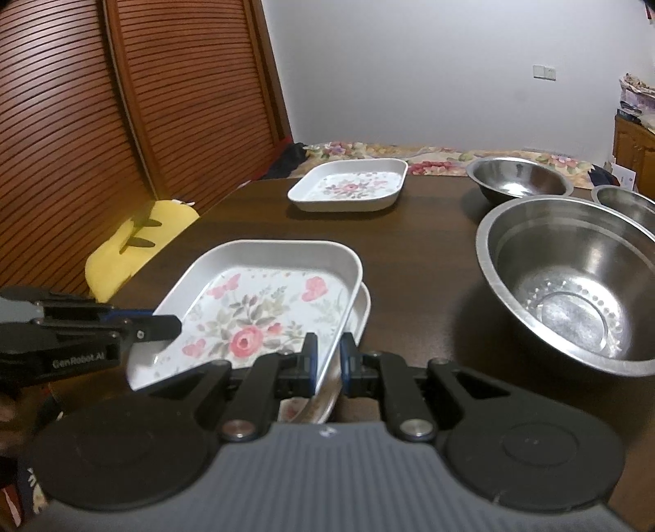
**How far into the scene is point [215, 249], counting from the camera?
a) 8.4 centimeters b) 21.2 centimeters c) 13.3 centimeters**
b)

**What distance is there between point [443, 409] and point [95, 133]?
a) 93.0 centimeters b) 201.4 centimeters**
a)

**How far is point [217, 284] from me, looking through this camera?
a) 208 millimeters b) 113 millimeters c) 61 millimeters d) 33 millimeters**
a)

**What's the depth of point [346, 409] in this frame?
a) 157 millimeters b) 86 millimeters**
a)

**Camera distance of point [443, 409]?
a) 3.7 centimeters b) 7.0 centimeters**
b)

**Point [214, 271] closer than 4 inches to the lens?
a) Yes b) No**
b)

